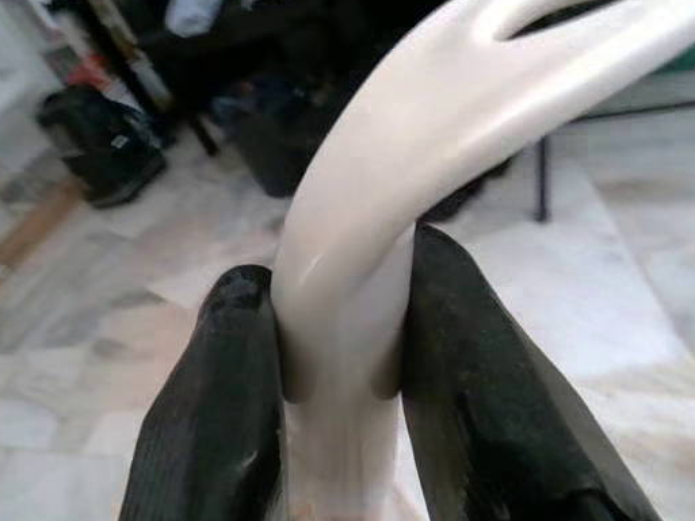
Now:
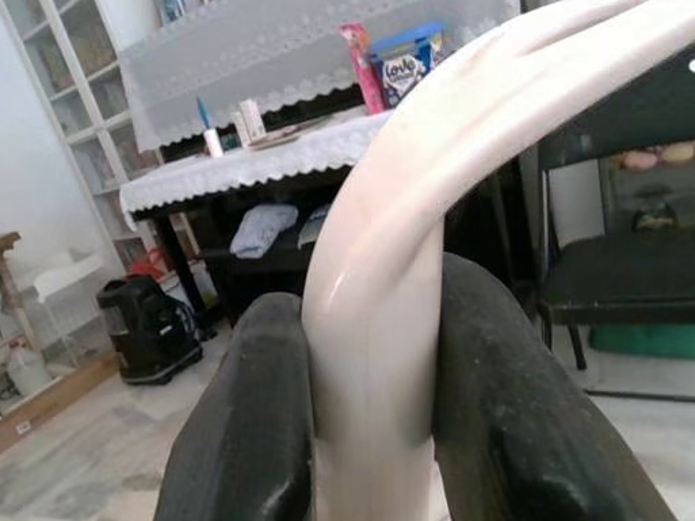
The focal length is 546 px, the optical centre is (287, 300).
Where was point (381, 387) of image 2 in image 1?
moved
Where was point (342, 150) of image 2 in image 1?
out of view
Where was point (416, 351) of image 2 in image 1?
moved
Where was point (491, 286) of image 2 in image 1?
on the gripper
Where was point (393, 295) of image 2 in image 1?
moved
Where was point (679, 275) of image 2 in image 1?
out of view
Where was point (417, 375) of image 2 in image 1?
moved
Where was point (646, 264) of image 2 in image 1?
out of view
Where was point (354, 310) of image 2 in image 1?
moved
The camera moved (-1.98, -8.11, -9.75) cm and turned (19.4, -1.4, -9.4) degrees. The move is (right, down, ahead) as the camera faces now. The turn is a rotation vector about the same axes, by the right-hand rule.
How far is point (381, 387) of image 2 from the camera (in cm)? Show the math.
Same point in image 1: it moved, so can't triangulate
Depth by eye ≈ 7.7 cm
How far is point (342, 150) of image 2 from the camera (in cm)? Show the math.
Same point in image 1: out of view, so can't triangulate
Depth by eye ≈ 146.9 cm
